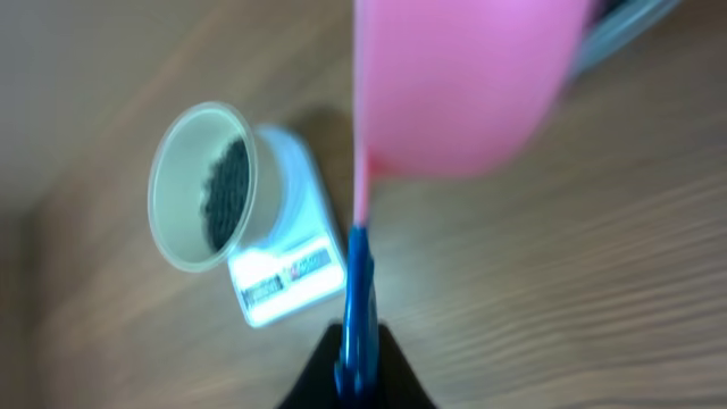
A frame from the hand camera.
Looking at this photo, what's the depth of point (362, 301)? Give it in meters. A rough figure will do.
0.07 meters
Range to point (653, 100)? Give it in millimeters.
266 millimeters
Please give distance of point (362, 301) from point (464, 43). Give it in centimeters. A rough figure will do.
5 centimeters
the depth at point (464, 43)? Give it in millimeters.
73 millimeters
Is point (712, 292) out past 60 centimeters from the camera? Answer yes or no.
No
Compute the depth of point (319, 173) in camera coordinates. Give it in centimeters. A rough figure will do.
42 centimeters
